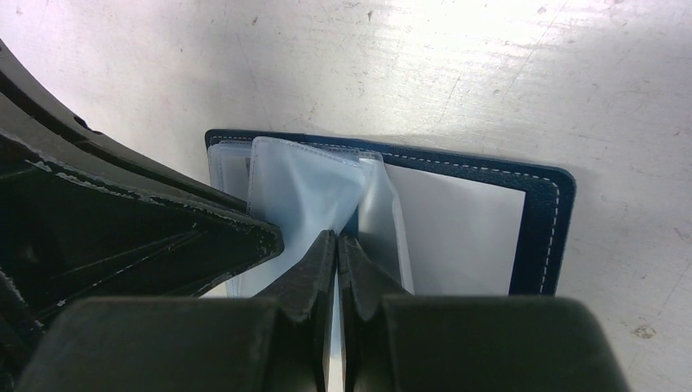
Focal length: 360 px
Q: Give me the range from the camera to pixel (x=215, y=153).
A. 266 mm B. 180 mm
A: B
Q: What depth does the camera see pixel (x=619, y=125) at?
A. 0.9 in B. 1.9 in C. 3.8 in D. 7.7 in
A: C
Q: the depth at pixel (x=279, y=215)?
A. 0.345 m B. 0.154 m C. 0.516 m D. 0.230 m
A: B
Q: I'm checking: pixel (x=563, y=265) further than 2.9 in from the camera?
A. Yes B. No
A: A
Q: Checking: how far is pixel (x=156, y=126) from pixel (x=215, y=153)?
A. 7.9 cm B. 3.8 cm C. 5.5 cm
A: C
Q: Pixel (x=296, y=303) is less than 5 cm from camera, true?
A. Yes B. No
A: B
